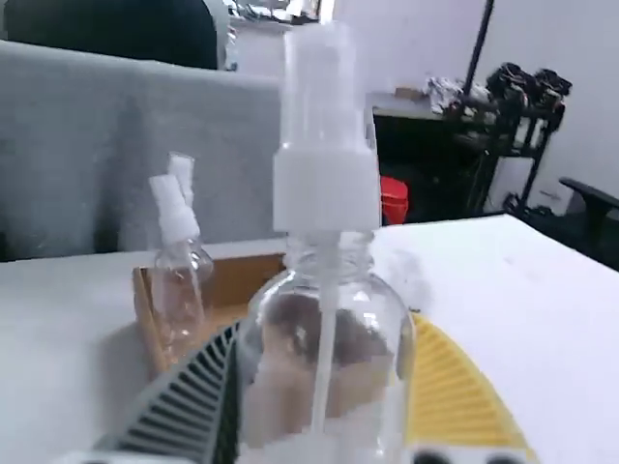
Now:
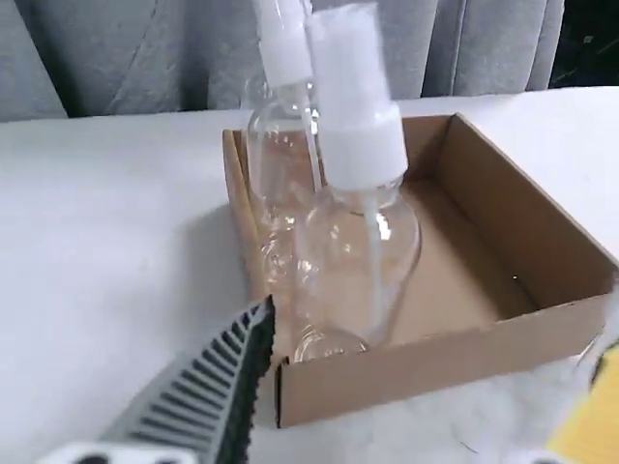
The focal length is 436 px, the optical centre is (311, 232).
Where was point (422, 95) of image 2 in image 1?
hidden
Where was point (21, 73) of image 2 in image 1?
out of view
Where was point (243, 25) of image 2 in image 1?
[148, 191]
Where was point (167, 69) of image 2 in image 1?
[86, 222]
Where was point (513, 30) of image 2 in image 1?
hidden
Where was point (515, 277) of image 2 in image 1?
hidden
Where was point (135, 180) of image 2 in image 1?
[54, 309]
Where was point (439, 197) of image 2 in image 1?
hidden
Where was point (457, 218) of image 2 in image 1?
hidden
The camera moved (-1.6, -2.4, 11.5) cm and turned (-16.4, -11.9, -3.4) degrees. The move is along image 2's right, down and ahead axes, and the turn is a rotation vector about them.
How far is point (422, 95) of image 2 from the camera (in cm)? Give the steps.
Same point in image 1: hidden, so can't triangulate
Estimated depth ≈ 42.4 cm
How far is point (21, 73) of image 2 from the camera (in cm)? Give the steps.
Same point in image 1: out of view, so can't triangulate
Estimated depth ≈ 30.8 cm
